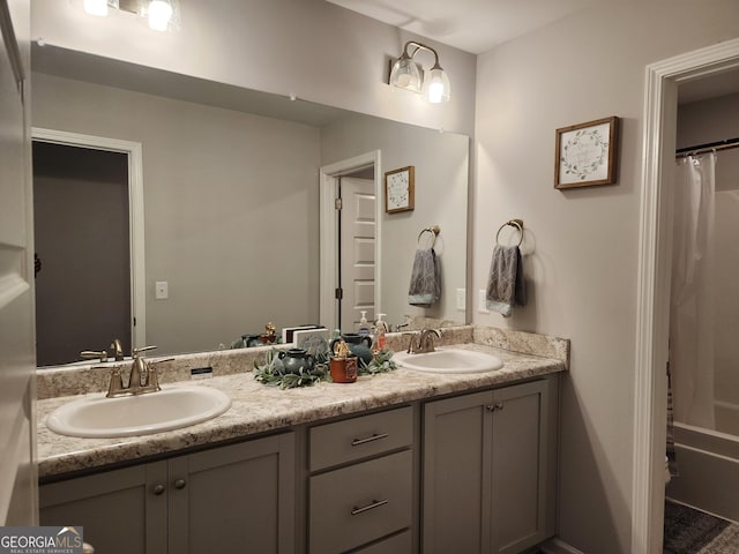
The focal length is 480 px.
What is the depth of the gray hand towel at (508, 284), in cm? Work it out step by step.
Edge pixels: (507, 246), (505, 316)
True size ≈ 33.8 cm
Apparent size = √((507 − 505)² + (316 − 246)²) = 70 px
Distance from the camera = focal length × true size / apparent size = 480 × 33.8 / 70 = 231.8 cm
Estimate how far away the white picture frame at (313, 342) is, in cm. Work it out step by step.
Edge pixels: (292, 341), (329, 341)
True size ≈ 15.1 cm
Apparent size = 329 − 292 = 37 px
Distance from the camera = focal length × true size / apparent size = 480 × 15.1 / 37 = 195.9 cm
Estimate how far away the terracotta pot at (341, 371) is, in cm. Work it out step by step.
Edge pixels: (329, 369), (357, 369)
True size ≈ 10.5 cm
Apparent size = 357 − 329 = 28 px
Distance from the camera = focal length × true size / apparent size = 480 × 10.5 / 28 = 180.0 cm
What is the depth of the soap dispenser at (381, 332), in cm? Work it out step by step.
Edge pixels: (382, 313), (379, 351)
True size ≈ 17.9 cm
Apparent size = √((382 − 379)² + (351 − 313)²) = 38 px
Distance from the camera = focal length × true size / apparent size = 480 × 17.9 / 38 = 226.1 cm
